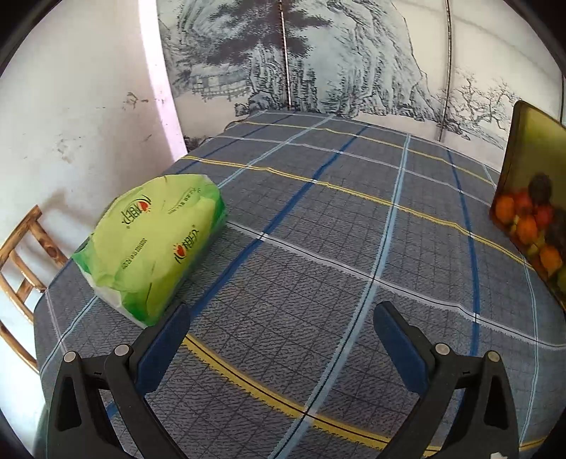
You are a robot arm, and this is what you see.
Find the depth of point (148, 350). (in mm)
63

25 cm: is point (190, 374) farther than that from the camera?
no

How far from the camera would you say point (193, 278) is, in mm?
175

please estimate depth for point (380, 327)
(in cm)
9.4

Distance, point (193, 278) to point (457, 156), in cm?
54.8

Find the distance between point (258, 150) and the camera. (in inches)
14.0

